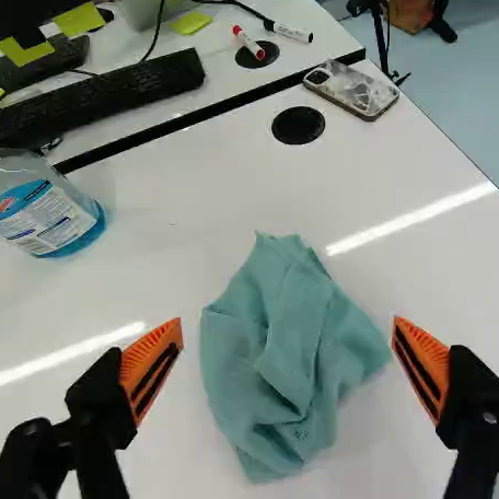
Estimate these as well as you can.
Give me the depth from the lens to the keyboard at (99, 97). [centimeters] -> 47.2 centimeters
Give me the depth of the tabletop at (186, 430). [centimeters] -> 26.4 centimeters
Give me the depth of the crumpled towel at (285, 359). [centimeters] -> 23.8 centimeters
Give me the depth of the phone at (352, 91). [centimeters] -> 44.5 centimeters
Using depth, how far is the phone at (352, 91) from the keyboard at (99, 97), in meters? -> 0.458 meters
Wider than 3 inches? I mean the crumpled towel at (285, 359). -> Yes
